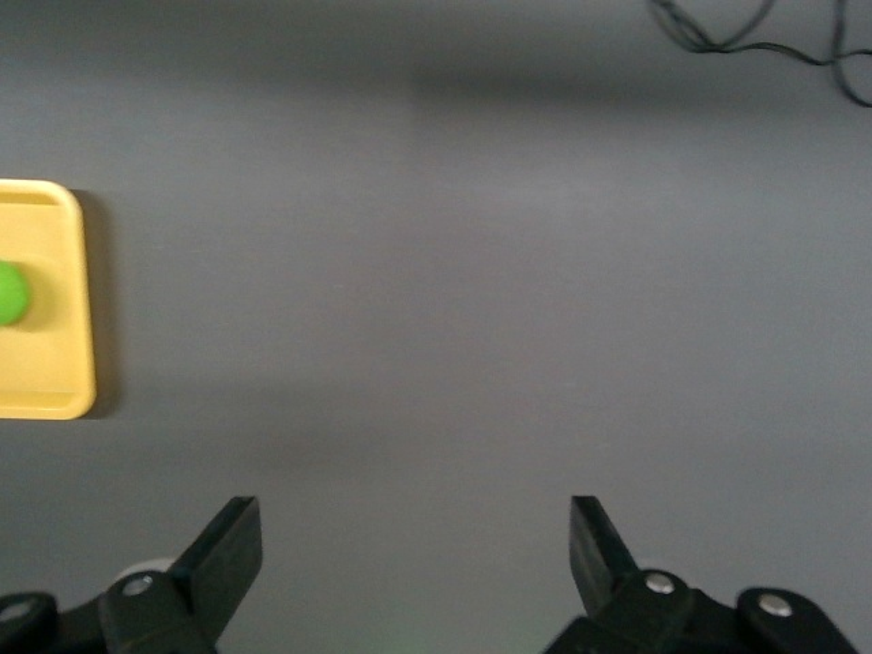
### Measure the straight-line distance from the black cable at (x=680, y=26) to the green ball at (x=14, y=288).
0.773 m

